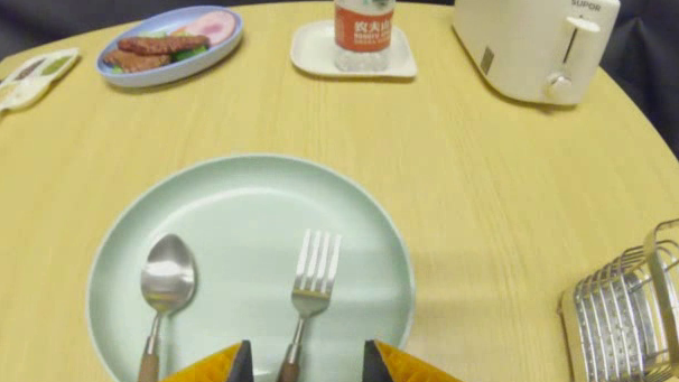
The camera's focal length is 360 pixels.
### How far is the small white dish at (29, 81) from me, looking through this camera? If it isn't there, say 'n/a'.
15.0 inches

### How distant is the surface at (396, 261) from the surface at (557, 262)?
5.0 inches

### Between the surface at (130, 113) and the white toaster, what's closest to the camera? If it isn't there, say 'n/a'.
The white toaster

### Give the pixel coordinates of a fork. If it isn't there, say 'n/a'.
(312, 286)

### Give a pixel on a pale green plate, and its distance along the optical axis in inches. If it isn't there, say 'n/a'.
(247, 212), 10.0 inches

